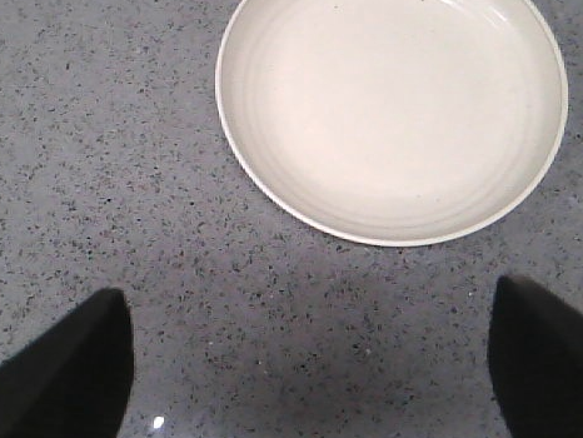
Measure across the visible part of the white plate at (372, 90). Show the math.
Physical size ≈ 19.2 cm
Opposite edges: (217, 90), (566, 90)
Size in the image = 566 - 217 = 349 px
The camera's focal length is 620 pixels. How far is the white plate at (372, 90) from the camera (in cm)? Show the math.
Distance from the camera = focal length * physical size / size in the image = 620 * 19.2 / 349 = 34.1 cm
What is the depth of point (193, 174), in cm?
35.4
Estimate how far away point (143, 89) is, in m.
0.38
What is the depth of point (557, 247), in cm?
34.0
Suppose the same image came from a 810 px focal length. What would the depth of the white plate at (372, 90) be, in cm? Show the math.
Distance from the camera = focal length * physical size / size in the image = 810 * 19.2 / 349 = 44.6 cm
